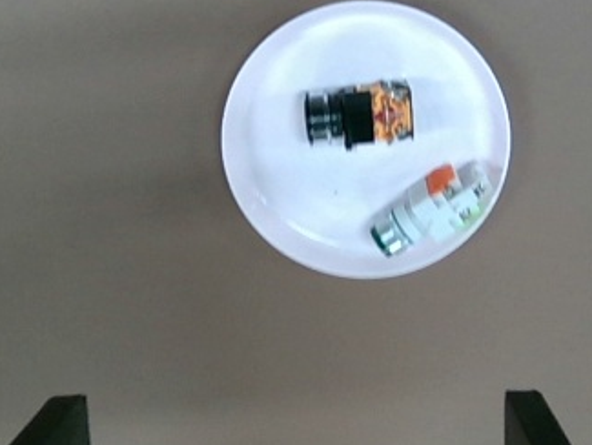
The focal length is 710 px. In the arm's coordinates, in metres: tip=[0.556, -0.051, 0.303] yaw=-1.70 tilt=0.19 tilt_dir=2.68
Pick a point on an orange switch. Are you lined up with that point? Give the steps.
Orange switch: at (365, 119)
Spot straight below the gripper: (348, 113)
Gap right in the image ≈ 0.011 m
Gap up in the image ≈ -0.004 m
Image right, in the arm's axes = (cos(yaw), sin(yaw)) = (cos(-1.70), sin(-1.70)) = (-0.129, -0.992)
Image up, in the arm's axes = (-sin(yaw), cos(yaw)) = (0.992, -0.129)
Move = gap right × image right + gap up × image up = 0.011 × (-0.129, -0.992) + (-0.004) × (0.992, -0.129) = (-0.005, -0.010) m
Target = tip + move = (0.556, -0.051) + (-0.005, -0.010) = (0.551, -0.061) m
Distance to move = √((-0.005)² + (-0.010)²) = 0.011 m
Lined up (within 0.02 m)? 0.011 < 0.02, so yes
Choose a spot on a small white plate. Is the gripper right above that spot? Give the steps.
Small white plate: at (285, 206)
Spot straight below the gripper: (348, 113)
Gap right in the image ≈ -0.044 m
Gap up in the image ≈ -0.071 m
Image right, in the arm's axes = (cos(yaw), sin(yaw)) = (cos(-1.70), sin(-1.70)) = (-0.129, -0.992)
Image up, in the arm's axes = (-sin(yaw), cos(yaw)) = (0.992, -0.129)
Move = gap right × image right + gap up × image up = -0.044 × (-0.129, -0.992) + (-0.071) × (0.992, -0.129) = (-0.065, 0.053) m
Target = tip + move = (0.556, -0.051) + (-0.065, 0.053) = (0.491, 0.002) m
Distance to move = √((-0.065)² + 0.053²) = 0.084 m
Lined up (within 0.02 m)? 0.084 ≥ 0.02, so no
